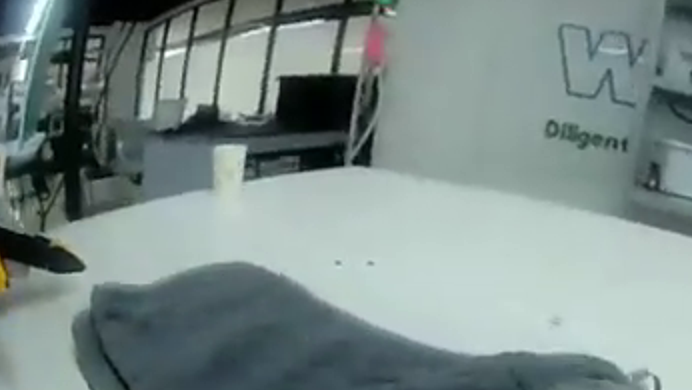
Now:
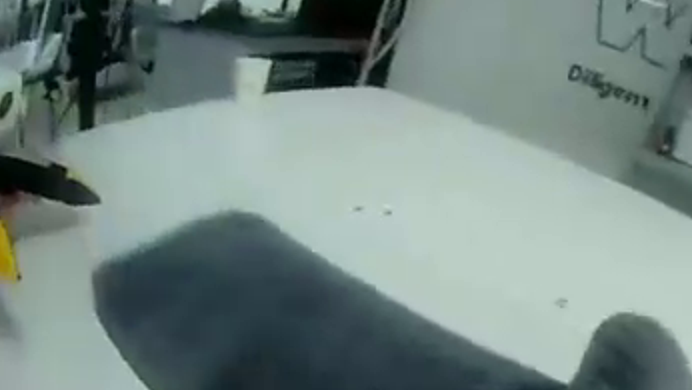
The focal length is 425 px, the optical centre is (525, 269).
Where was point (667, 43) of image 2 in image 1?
[634, 80]
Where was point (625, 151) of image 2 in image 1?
[612, 194]
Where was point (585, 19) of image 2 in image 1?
[551, 74]
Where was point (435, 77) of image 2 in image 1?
[416, 156]
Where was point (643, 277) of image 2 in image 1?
[642, 288]
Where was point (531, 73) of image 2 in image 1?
[509, 137]
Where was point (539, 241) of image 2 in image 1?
[527, 270]
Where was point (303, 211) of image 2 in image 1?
[284, 267]
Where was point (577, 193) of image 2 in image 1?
[564, 228]
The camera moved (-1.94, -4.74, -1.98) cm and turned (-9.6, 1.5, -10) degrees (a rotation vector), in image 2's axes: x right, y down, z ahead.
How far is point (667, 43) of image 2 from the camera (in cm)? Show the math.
In image 1: (634, 80)
Lens distortion: too large to triangulate
Depth by eye: about 216.0 cm
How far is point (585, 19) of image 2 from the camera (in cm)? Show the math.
In image 1: (551, 74)
Lens distortion: too large to triangulate
Depth by eye: about 224.2 cm
